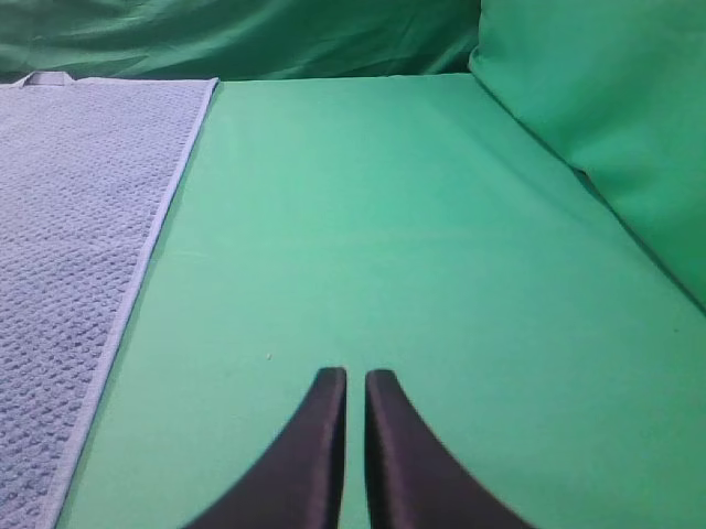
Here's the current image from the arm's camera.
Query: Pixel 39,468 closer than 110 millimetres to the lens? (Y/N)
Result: N
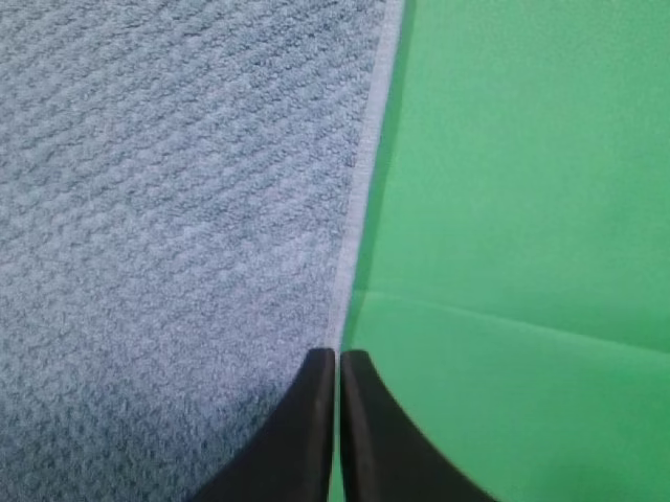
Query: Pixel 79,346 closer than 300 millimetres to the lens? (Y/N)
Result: Y
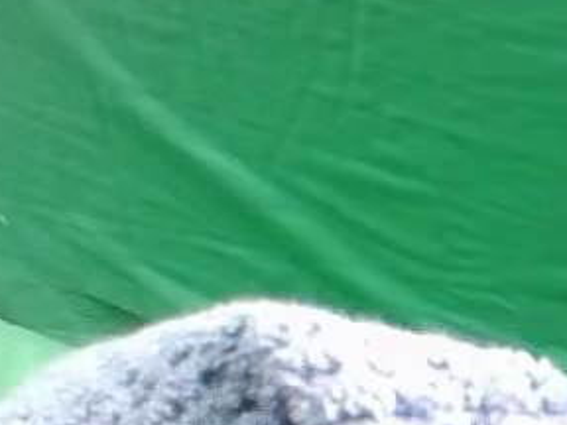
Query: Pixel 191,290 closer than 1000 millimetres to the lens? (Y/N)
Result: Y
